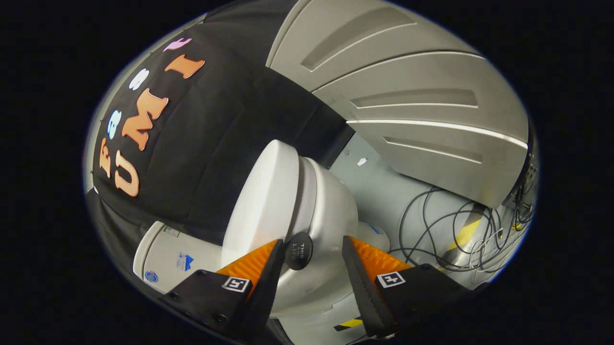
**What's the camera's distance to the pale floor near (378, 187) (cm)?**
approximately 63.4 cm

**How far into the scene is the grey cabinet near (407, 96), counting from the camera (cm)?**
approximately 15.0 cm

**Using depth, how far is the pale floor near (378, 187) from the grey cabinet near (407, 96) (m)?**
approximately 0.535 m

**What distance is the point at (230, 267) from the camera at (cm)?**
approximately 8.3 cm

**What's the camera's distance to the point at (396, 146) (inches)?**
approximately 12.8 in

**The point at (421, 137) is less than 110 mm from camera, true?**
no

